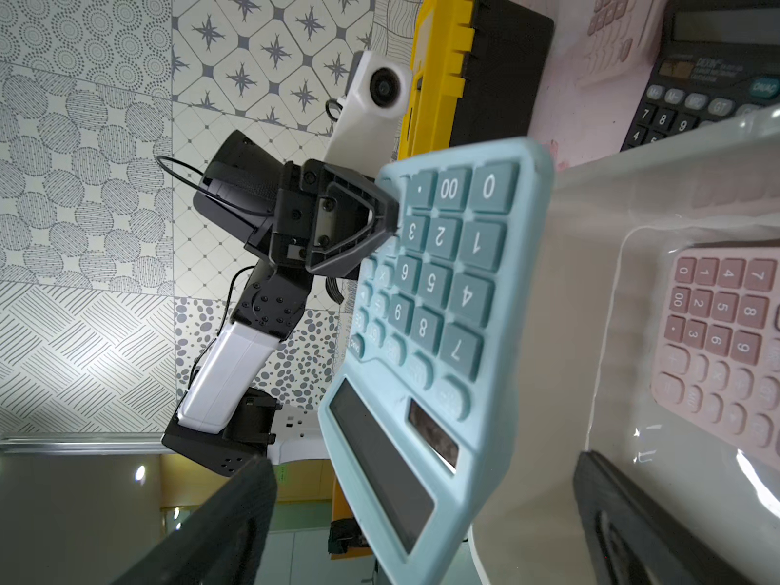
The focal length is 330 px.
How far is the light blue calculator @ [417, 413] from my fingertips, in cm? 3.9 centimeters.
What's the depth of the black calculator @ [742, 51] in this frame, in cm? 22.1 centimeters.
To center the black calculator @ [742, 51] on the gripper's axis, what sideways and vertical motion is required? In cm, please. Right 21.5 centimeters / up 12.1 centimeters.
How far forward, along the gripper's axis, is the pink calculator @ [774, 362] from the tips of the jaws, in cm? 9.2 centimeters.
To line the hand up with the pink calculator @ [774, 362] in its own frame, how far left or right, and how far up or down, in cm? Right 20.5 centimeters / down 3.5 centimeters.
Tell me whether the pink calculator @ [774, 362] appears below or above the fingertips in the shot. Above.
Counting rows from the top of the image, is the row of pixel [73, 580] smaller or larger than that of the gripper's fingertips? Larger.
